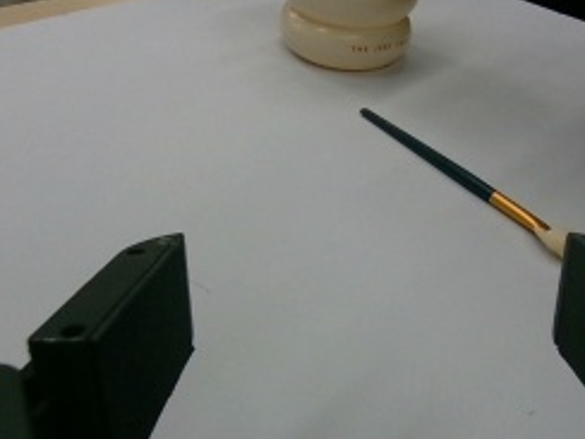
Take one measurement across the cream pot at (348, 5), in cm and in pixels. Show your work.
Actual size ≈ 9.1 cm
Opposite edges: (284, 5), (413, 5)
Apparent size = 413 - 284 = 129 px
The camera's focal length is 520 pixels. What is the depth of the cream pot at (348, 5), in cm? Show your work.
Depth = focal length × actual size / apparent size = 520 × 9.1 / 129 = 36.7 cm
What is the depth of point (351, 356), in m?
0.20
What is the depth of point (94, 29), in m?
0.40
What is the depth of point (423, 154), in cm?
30.8
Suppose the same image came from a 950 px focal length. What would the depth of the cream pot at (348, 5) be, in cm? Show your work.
Depth = focal length × actual size / apparent size = 950 × 9.1 / 129 = 67.0 cm
